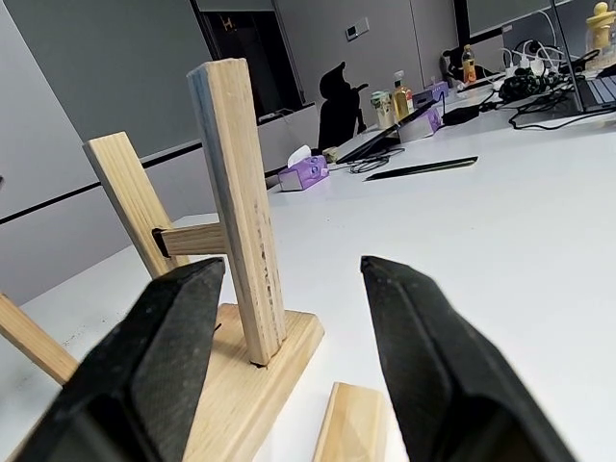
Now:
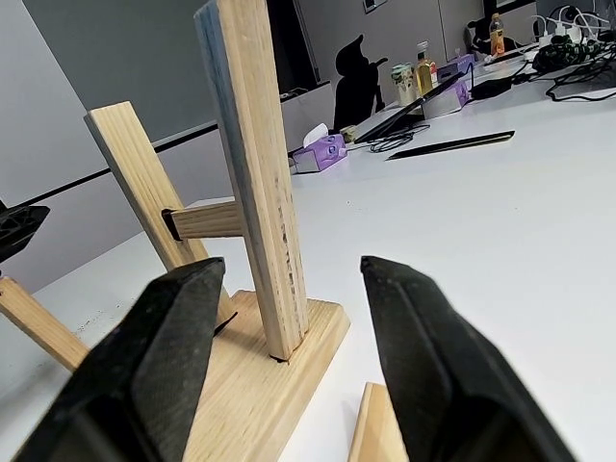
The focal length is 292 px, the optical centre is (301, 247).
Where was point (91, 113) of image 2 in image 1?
[90, 142]
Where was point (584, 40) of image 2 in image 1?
[546, 72]
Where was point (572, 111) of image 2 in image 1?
[532, 138]
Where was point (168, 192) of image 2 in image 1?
[159, 213]
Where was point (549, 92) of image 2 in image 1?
[511, 121]
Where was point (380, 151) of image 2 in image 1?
[359, 172]
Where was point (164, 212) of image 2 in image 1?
[154, 231]
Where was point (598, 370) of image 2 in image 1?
[527, 367]
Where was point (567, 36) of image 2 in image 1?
[529, 68]
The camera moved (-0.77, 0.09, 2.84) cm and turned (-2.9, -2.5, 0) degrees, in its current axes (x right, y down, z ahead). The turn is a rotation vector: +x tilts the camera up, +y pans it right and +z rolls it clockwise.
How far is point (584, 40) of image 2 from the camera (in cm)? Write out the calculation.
Match in image 1: (546, 72)
Lens distortion: too large to triangulate
Estimated depth ≈ 84.3 cm
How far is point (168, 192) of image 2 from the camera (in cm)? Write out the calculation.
Match in image 1: (159, 213)
Lens distortion: small
With the camera's turn undone = (159, 213) rotated by (2.9, 2.5, 0) degrees = (173, 199)
Parallax in y = 199 - 192 = 7 px, too small to triangulate
Estimated depth ≈ 25.6 cm
